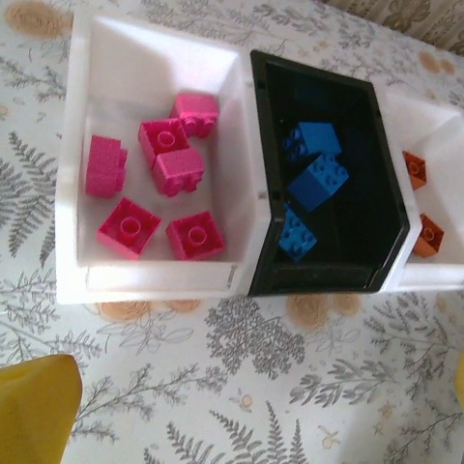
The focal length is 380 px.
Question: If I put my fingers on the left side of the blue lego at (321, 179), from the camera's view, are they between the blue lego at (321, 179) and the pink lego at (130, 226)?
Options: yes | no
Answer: yes

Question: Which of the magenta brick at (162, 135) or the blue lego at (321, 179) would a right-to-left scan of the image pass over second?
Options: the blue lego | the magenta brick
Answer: the magenta brick

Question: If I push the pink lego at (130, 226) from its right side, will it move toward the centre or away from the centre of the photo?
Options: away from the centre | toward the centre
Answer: away from the centre

